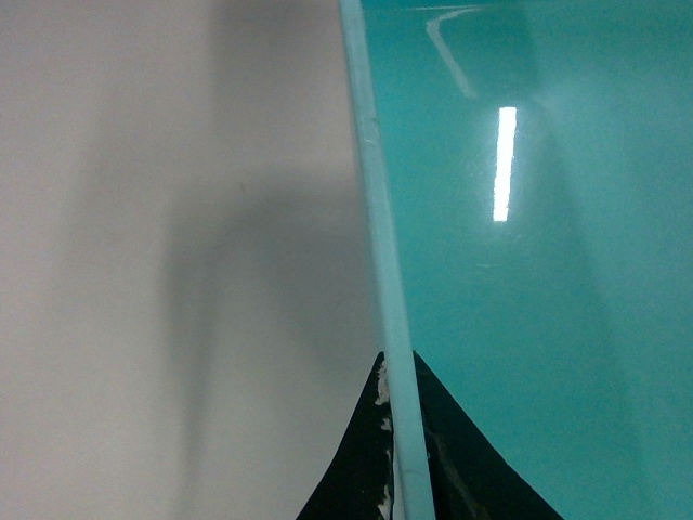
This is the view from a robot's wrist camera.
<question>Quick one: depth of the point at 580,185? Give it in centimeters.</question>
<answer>Close to 18.4 cm.</answer>
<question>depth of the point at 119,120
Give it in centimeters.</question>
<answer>It's about 26.2 cm away.</answer>
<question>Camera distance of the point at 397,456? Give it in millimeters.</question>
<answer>Estimated at 71 mm.</answer>
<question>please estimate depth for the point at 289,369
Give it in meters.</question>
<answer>Close to 0.213 m.</answer>
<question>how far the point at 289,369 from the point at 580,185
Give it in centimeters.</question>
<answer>About 15.5 cm apart.</answer>
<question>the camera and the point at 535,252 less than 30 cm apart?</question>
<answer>yes</answer>
